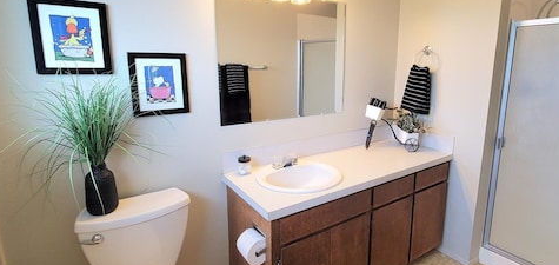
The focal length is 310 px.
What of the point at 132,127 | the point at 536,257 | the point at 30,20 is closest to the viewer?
the point at 30,20

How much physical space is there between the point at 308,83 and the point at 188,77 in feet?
2.58

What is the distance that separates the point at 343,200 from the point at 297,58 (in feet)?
3.09

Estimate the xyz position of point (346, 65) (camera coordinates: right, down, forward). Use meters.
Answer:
(0.50, -0.49, 2.16)

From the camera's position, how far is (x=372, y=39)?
7.28 ft

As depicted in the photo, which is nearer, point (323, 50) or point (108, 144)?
point (108, 144)

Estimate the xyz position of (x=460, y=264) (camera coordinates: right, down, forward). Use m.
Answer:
(1.33, 0.96, 2.17)

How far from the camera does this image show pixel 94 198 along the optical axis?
4.60ft

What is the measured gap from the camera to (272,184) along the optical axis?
1.76 meters

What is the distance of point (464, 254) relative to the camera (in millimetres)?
2159

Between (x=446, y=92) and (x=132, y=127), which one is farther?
(x=446, y=92)

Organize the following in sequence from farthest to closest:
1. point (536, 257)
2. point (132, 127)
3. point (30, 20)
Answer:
point (536, 257), point (132, 127), point (30, 20)

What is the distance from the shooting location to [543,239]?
6.14 feet

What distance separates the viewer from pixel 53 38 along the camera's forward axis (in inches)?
53.0

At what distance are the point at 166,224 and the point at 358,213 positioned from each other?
3.21 feet

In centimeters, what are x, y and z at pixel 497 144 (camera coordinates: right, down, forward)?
(152, 8, 200)

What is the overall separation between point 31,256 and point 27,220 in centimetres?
17

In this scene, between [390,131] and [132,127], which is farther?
[390,131]

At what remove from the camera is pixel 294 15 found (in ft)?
6.25

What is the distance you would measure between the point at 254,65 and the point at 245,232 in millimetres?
935

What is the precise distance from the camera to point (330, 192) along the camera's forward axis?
1.56 m

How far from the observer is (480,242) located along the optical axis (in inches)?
85.4

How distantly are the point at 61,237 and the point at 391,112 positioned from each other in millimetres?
2231
